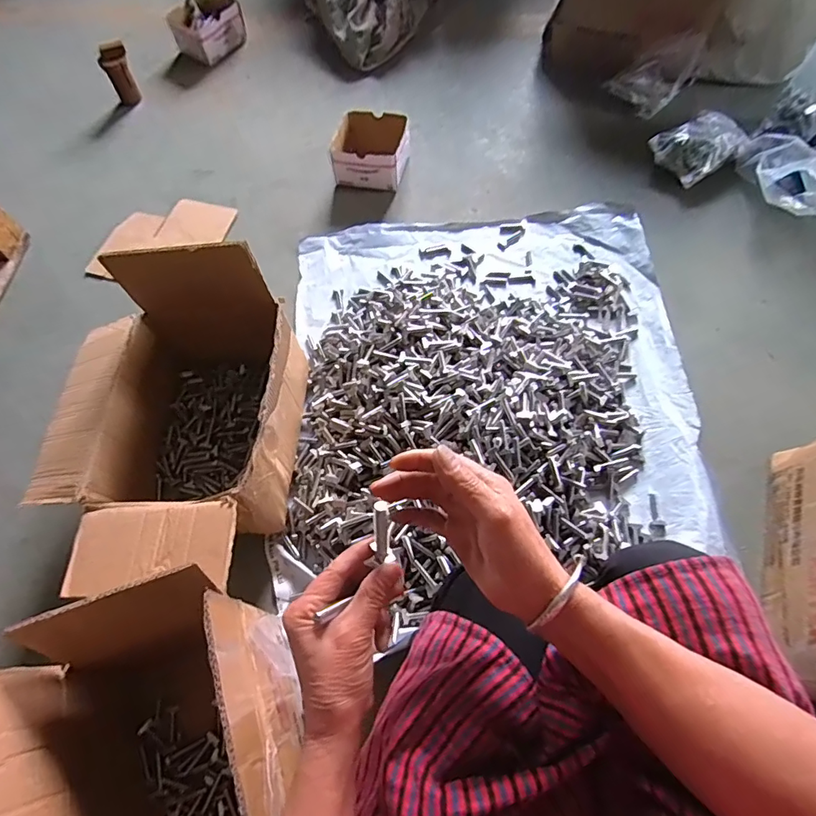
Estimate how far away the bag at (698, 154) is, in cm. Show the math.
Endpoints: (662, 168), (734, 121)
Physical span ≈ 18.4 cm
Apparent span = √((734 − 662)² + (168 − 121)²) = 86 px
Focal length ≈ 480 px
Distance = focal length × physical span / apparent span = 480 × 18.4 / 86 = 102.7 cm
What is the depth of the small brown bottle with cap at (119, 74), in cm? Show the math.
Endpoints: (106, 42), (130, 108)
Physical span ≈ 17.8 cm
Apparent span = √((130 − 106)² + (108 − 42)²) = 70 px
Distance = focal length × physical span / apparent span = 480 × 17.8 / 70 = 122.1 cm
